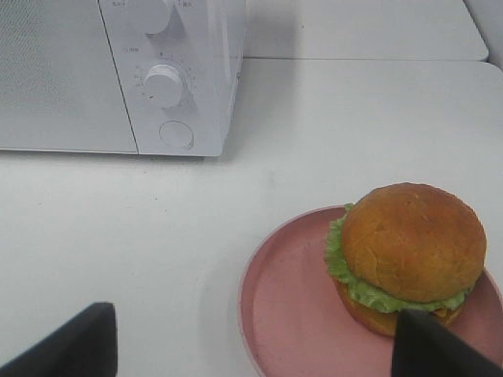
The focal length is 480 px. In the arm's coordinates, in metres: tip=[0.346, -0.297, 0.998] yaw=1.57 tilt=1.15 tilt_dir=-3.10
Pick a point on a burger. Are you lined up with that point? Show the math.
Burger: at (410, 256)
Spot straight below the gripper: below the picture
Offset right in the picture ≈ 0.085 m
Offset up in the picture ≈ 0.126 m
Picture right, in the arm's axes = (cos(yaw), sin(yaw)) = (cos(1.57), sin(1.57)) = (0.001, 1.000)
Picture up, in the arm's axes = (-sin(yaw), cos(yaw)) = (-1.000, 0.001)
Move = offset right · picture right + offset up · picture up = 0.085 · (0.001, 1.000) + 0.126 · (-1.000, 0.001) = (-0.126, 0.085) m
Goal = tip + move = (0.346, -0.297) + (-0.126, 0.085) = (0.220, -0.212) m
Length of the move = √((-0.126)² + 0.085²) = 0.152 m
Lined up (within 0.02 m)? 0.152 ≥ 0.02, so no
